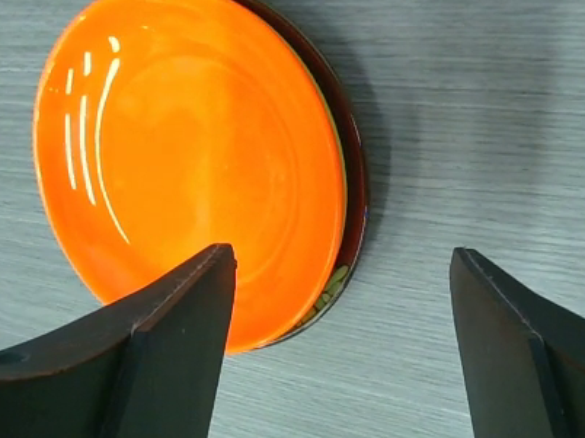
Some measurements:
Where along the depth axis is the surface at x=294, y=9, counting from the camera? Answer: 22.1 centimetres
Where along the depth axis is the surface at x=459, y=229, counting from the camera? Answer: 21.6 centimetres
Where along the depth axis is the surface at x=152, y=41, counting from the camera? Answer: 22.9 centimetres
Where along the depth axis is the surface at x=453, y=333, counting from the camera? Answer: 22.9 centimetres
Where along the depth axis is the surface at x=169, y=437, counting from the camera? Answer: 10.2 centimetres
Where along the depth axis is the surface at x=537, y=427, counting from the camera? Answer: 8.0 centimetres
